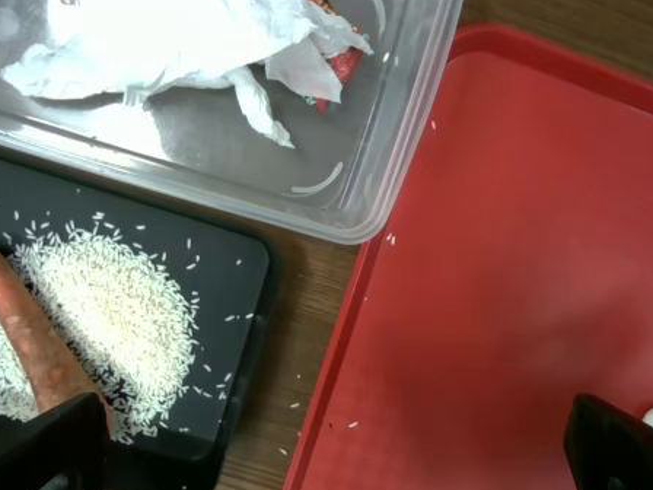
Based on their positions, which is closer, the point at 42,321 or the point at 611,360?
the point at 42,321

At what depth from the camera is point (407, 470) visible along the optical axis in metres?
0.347

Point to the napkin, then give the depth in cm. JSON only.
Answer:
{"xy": [166, 47], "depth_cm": 28.7}

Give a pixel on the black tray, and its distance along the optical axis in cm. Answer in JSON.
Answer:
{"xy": [225, 280], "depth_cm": 32.6}

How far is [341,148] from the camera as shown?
1.043 ft

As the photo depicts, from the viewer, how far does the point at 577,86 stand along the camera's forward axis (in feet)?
1.076

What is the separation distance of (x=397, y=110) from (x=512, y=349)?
0.628 feet

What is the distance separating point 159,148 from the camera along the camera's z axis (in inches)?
12.26

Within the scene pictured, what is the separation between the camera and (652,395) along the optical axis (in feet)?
1.160

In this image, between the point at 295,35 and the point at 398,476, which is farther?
the point at 398,476

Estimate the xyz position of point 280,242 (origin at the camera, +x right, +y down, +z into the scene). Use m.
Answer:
(-0.031, -0.001, 0.327)

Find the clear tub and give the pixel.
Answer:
(354,149)

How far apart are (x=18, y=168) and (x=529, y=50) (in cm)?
34.7

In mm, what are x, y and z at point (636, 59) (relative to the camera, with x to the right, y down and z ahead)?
(222, -133, 330)

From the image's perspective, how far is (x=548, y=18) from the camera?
324 mm

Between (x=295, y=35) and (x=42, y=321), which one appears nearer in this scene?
(x=295, y=35)

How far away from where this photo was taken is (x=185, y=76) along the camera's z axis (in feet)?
0.946

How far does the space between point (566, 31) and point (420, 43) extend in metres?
0.110

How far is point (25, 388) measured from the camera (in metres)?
0.323

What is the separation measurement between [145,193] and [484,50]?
0.248m
